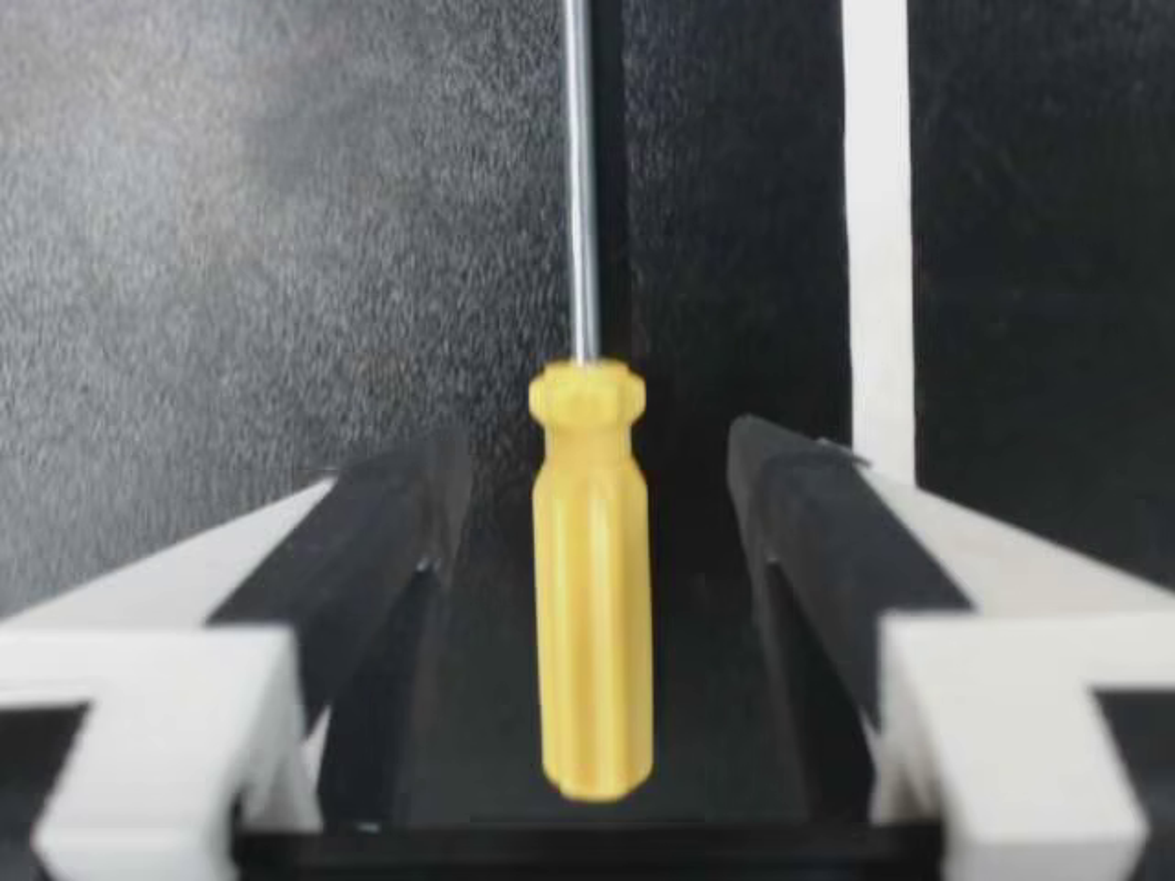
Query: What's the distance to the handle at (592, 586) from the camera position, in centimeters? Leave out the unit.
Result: 16.9
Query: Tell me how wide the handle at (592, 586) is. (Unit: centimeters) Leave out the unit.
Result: 1.7
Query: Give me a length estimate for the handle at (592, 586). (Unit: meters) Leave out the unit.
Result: 0.064
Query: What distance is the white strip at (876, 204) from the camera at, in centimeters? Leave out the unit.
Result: 17.2
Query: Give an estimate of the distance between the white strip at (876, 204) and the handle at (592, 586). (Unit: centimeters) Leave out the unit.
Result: 7.0
